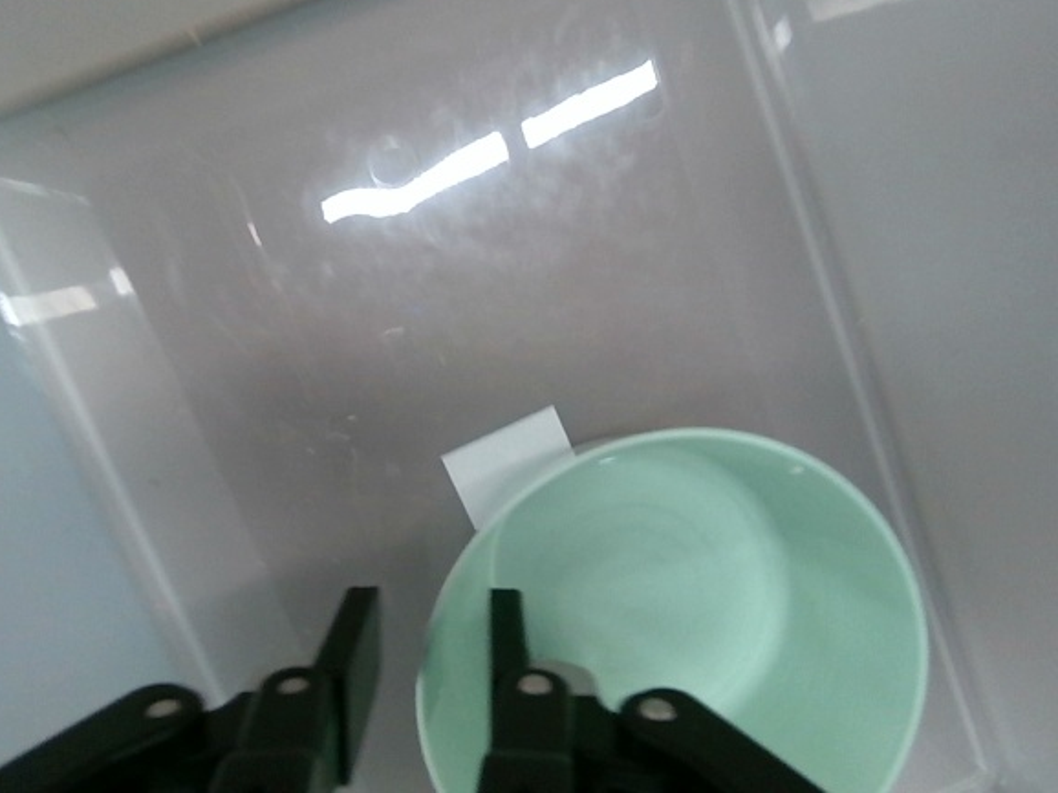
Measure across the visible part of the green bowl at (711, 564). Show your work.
Real size ≈ 11.7 cm
Opposite edges: (436, 610), (921, 610)
Size in the image = 921 - 436 = 485 px
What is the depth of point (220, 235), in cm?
19.1
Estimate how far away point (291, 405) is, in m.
0.197
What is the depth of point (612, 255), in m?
0.198
